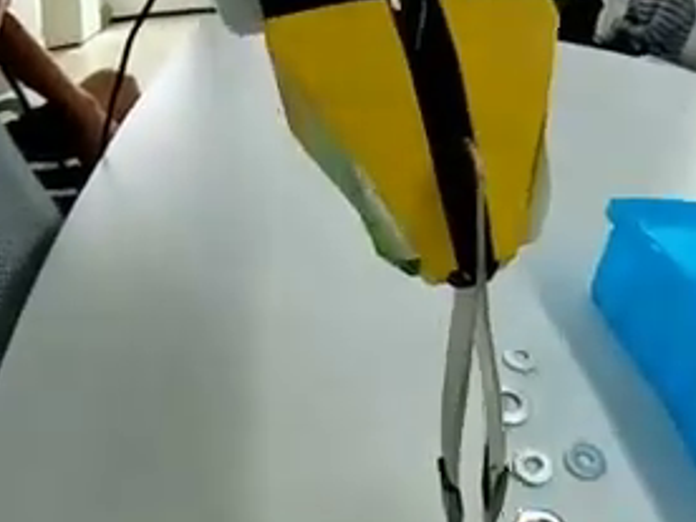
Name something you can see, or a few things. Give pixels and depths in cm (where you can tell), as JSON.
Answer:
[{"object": "table", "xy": [218, 361], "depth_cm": 20.2}, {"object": "tweezers", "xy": [465, 334]}]

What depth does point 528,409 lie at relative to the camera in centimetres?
18.7

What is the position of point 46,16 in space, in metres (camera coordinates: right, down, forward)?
(-2.367, -1.893, 3.294)

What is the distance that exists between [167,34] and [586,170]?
396.1 centimetres

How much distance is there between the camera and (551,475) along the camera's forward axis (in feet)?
0.535

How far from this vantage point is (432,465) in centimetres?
16.8

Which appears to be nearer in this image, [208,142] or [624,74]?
[208,142]

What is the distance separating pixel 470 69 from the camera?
0.259 ft

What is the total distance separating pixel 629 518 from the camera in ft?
0.484

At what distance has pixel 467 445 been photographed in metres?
0.174

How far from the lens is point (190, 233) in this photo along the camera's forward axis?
0.272 m

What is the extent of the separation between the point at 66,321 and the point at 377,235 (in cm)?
19.0

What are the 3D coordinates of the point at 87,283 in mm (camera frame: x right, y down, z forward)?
(-127, 8, 236)

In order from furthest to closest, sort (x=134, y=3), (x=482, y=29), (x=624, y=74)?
1. (x=134, y=3)
2. (x=624, y=74)
3. (x=482, y=29)

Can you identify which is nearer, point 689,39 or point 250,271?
point 250,271

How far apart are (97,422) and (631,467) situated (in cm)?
19.9

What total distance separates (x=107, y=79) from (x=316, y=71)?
90.8 cm

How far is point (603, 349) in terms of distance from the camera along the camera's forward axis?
0.215 meters
